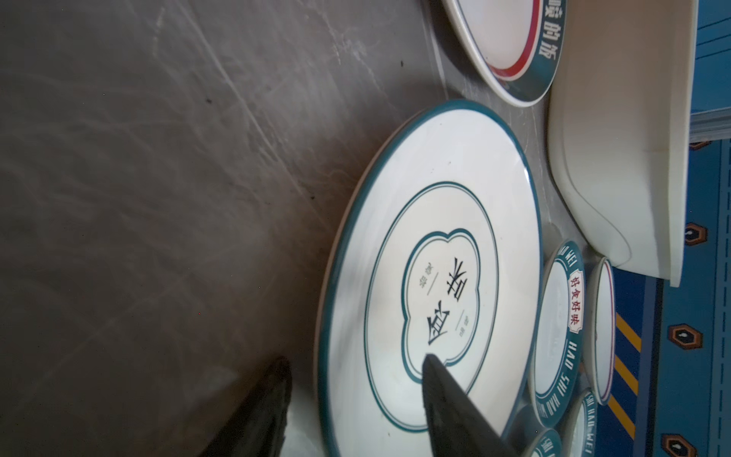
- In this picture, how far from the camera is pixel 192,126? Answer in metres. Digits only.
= 0.077
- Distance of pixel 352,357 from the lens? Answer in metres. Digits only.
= 0.106
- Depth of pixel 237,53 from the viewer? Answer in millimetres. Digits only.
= 84
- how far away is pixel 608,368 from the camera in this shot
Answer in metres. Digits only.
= 0.425
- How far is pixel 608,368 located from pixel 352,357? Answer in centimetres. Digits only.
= 55.5
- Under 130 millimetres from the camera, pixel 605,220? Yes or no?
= no
